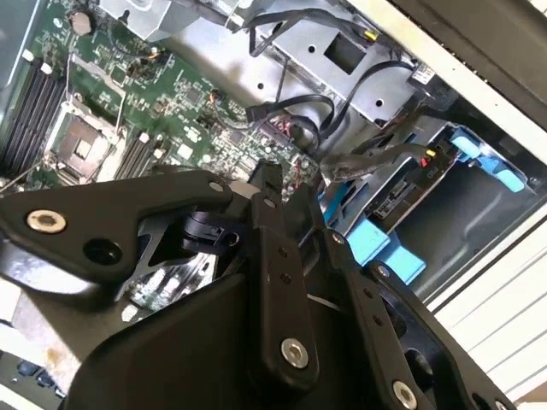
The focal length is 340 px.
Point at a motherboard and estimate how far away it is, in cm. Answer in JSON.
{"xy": [133, 113], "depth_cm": 34.9}
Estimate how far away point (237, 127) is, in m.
0.34
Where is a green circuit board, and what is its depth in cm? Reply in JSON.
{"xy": [167, 107], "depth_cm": 34.3}
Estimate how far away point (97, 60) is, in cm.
33.7
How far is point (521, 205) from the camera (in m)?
0.20
